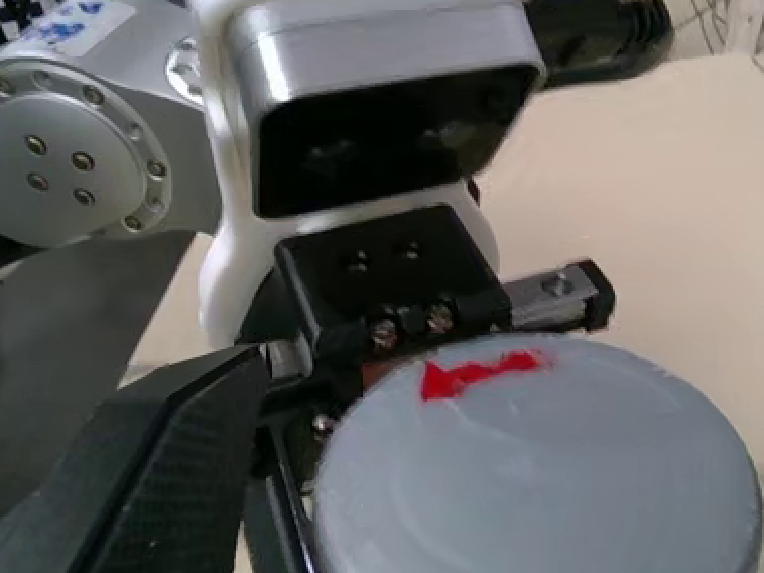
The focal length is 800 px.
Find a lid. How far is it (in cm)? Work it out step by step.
Position in the image: (525, 515)
Endpoints: (317, 530), (760, 530)
Size in the image = 760 − 317 = 443 px
Real size ≈ 4.0 cm
Distance = focal length × real size / size in the image = 800 × 4.0 / 443 = 7.2 cm
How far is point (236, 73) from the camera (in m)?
0.099
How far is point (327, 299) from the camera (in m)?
0.128
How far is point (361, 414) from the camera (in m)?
0.085
